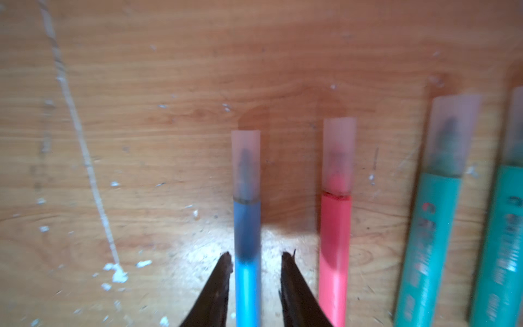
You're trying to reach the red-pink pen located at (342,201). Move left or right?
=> right
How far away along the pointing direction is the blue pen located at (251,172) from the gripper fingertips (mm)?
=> roughly 23 millimeters
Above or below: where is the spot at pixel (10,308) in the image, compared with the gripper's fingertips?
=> below
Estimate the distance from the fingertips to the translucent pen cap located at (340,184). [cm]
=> roughly 5.8 centimeters
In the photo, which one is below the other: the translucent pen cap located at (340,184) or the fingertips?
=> the fingertips
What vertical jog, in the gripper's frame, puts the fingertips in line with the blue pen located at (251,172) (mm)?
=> up by 37 millimeters
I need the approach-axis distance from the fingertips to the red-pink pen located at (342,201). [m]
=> roughly 0.011 meters
